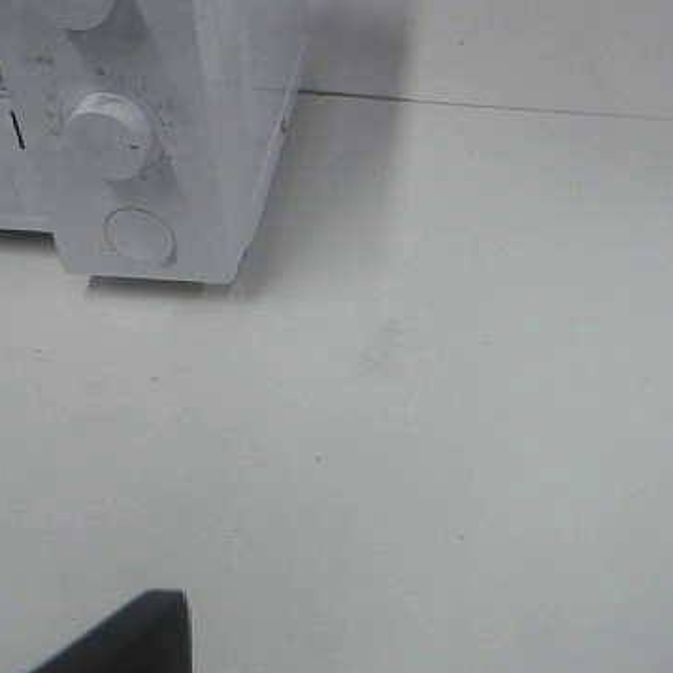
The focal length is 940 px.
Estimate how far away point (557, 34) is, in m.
0.776
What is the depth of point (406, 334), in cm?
52.2
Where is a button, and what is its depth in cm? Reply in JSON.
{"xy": [136, 234], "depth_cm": 49.6}
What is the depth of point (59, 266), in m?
0.543
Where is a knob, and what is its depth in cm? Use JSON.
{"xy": [108, 131], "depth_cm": 43.8}
